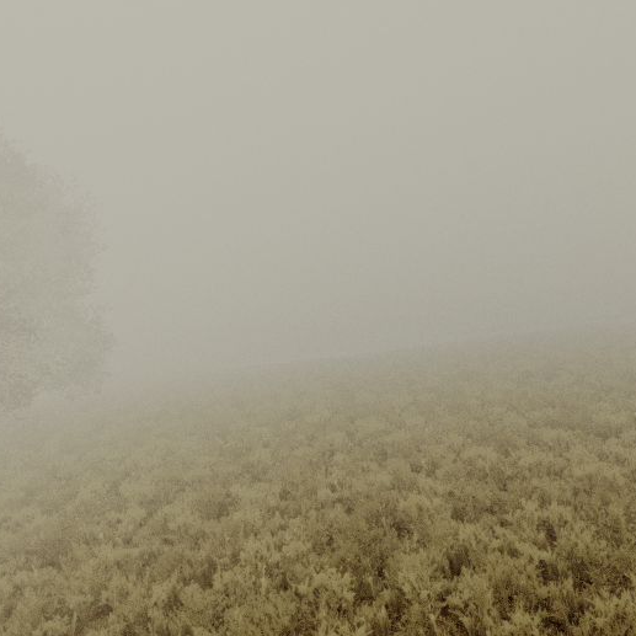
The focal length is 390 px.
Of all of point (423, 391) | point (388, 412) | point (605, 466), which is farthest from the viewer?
point (423, 391)

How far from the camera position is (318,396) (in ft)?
63.7

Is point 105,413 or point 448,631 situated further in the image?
point 105,413

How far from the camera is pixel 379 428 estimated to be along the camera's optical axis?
37.0ft

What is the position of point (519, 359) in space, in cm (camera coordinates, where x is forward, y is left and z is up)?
(2304, -1187, -254)

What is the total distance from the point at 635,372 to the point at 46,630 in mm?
19294

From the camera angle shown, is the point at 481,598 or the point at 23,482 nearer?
the point at 481,598

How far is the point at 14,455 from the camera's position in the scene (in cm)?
1391

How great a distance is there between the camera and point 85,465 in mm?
11489

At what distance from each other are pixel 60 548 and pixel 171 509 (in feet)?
6.31

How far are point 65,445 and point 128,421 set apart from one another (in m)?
4.05

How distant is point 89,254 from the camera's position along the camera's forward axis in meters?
30.3

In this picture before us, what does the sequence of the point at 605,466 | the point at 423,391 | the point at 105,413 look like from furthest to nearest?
1. the point at 105,413
2. the point at 423,391
3. the point at 605,466

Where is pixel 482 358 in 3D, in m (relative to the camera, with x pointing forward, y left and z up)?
(26.84, -11.30, -2.88)

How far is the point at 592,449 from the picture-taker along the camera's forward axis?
7.96 metres

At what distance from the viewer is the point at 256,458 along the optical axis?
31.2 ft

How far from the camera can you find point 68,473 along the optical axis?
429 inches

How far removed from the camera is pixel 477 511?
628 cm

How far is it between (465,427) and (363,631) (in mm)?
7336

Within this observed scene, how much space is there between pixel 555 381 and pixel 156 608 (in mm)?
14738

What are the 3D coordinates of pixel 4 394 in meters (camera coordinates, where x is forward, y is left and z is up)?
(18.20, 14.47, -3.59)

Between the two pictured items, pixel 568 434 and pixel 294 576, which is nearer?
pixel 294 576

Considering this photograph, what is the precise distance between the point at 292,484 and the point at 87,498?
440 cm
